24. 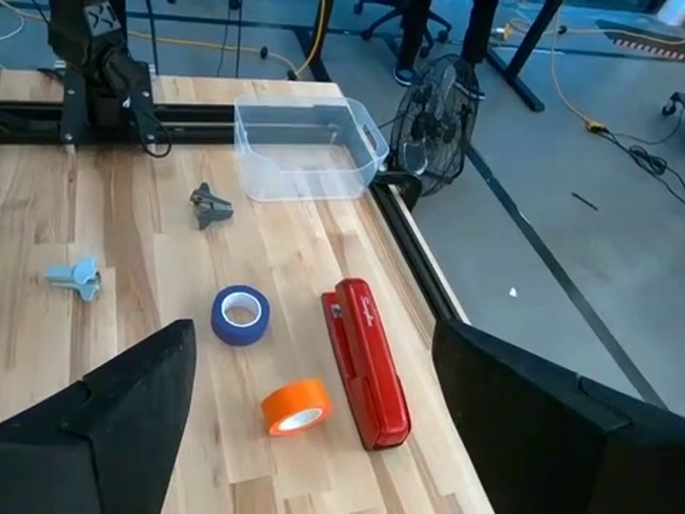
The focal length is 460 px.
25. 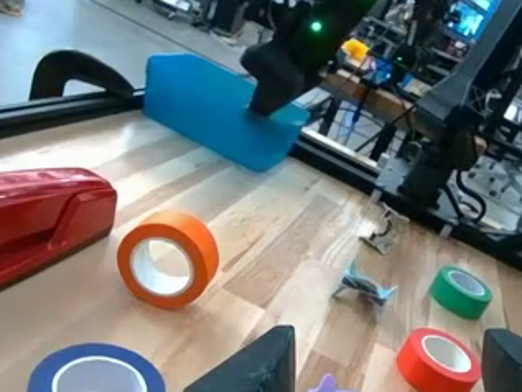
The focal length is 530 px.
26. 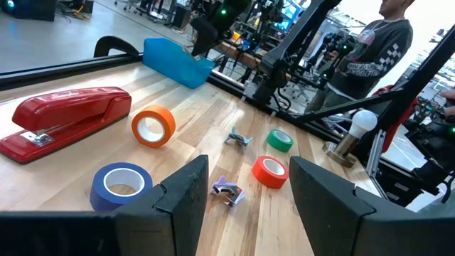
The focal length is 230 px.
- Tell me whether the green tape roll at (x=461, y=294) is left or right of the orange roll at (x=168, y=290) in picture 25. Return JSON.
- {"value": "right"}
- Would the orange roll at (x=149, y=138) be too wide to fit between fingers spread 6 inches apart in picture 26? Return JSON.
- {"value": false}
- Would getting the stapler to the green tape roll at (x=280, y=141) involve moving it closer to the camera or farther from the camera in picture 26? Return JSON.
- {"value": "farther"}
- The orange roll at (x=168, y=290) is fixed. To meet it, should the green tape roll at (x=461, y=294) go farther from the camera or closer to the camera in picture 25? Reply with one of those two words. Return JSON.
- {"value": "closer"}
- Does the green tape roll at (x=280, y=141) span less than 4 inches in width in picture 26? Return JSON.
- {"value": true}
